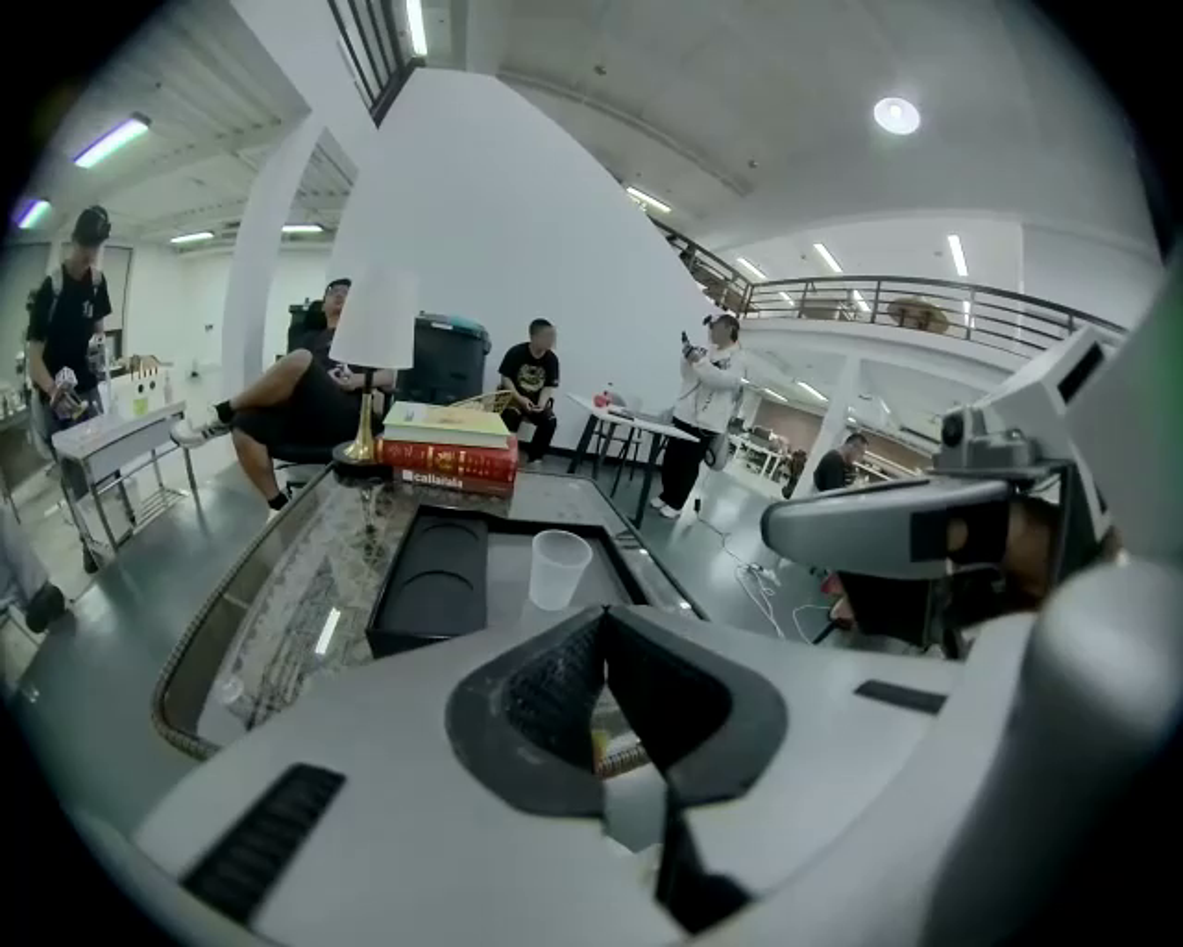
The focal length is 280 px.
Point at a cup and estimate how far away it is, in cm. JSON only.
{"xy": [559, 570], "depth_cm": 28.9}
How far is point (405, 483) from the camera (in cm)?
48.4
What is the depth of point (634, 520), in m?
1.932
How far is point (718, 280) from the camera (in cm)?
413.6
